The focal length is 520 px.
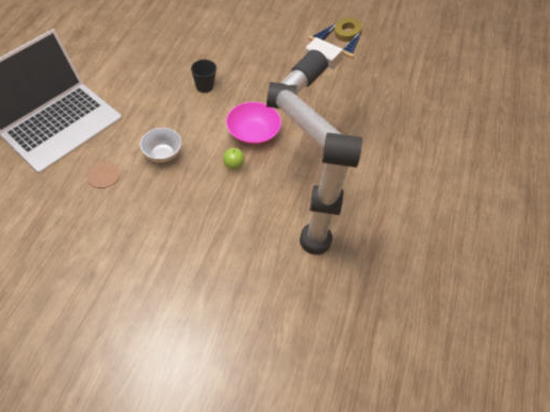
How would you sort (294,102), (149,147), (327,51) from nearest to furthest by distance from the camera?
(294,102) → (327,51) → (149,147)

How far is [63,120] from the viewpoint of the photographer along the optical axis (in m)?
1.48

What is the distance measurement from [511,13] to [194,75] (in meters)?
1.17

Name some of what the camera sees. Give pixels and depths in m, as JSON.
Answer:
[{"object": "laptop", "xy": [39, 101], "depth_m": 1.489}, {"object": "bowl", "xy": [253, 122], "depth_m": 1.536}, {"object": "cup", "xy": [200, 70], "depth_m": 1.594}]

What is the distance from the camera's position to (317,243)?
128.4cm

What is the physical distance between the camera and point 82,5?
1.81 meters

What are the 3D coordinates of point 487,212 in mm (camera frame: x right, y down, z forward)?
(550, 16, 1418)

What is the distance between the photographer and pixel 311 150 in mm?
1496

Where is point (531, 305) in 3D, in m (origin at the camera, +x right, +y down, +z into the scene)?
(0.590, 0.229, 1.277)

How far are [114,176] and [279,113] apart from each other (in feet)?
1.74

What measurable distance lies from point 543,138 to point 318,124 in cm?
86.6

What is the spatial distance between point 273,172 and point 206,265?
1.115 ft

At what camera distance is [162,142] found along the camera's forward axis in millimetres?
1462

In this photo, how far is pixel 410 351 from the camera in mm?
1187

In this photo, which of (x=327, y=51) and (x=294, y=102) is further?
(x=327, y=51)

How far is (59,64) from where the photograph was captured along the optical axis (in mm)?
1500

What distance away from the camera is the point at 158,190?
4.524ft

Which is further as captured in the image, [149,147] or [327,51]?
[149,147]
